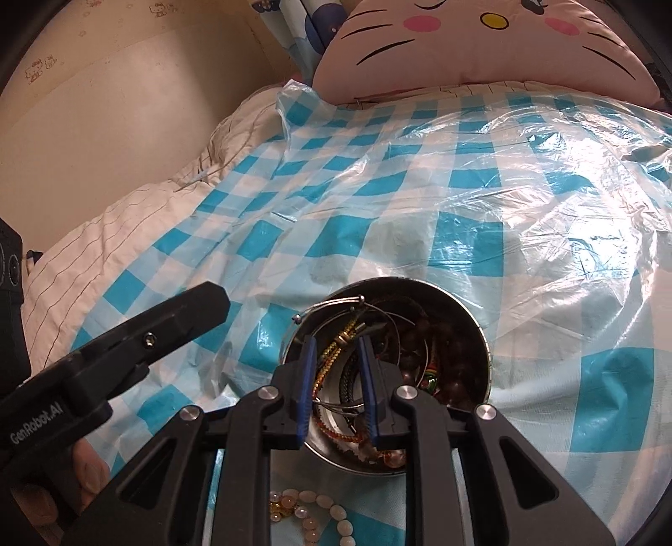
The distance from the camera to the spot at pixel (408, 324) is 13.8 cm.
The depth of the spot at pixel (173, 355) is 22.9 cm.
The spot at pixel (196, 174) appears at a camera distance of 61.5 cm.
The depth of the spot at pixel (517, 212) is 17.2 cm.
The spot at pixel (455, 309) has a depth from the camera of 11.4 cm.
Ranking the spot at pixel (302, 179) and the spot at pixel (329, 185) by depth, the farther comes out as the spot at pixel (302, 179).
